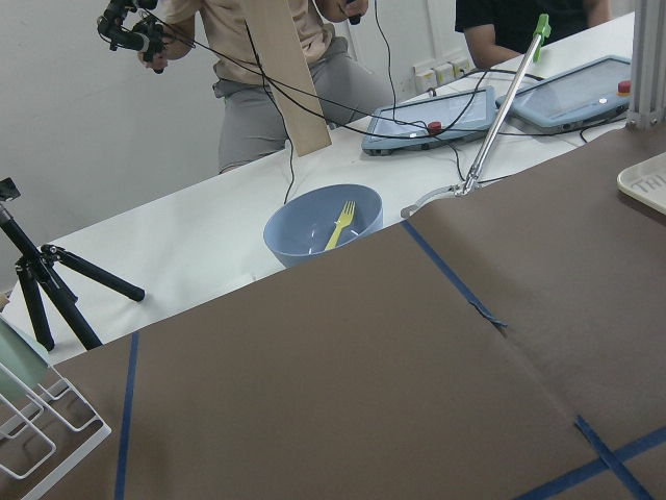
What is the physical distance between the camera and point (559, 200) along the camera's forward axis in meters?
0.615

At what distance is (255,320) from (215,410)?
129mm

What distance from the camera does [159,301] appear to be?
87.9 cm

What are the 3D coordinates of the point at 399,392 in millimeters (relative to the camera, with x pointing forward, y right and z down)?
(459, 62, 132)

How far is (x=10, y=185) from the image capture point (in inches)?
30.08

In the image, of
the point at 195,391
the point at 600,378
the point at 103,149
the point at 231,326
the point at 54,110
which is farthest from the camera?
the point at 103,149

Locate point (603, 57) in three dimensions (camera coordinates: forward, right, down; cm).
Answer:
(109.2, 61.1, -44.1)

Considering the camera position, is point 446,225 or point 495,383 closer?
point 495,383

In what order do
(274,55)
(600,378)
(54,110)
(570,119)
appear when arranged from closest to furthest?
(600,378) < (570,119) < (274,55) < (54,110)

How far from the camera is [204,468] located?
0.454 meters

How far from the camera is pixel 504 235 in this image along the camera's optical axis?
1.946 feet

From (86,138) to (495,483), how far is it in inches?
91.48

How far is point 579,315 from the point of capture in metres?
0.469

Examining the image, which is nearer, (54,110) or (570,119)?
(570,119)

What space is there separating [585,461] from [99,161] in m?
2.369

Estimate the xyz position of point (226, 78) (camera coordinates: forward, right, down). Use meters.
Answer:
(1.499, -0.332, -0.539)

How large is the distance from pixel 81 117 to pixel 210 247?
157.9 centimetres

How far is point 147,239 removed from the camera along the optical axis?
1.090 meters

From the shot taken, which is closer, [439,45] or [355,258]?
[355,258]

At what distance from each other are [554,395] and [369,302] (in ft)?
0.728

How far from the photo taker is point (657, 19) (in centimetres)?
60.2

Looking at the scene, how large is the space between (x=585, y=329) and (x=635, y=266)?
10.3cm

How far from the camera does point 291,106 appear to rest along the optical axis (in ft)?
3.759
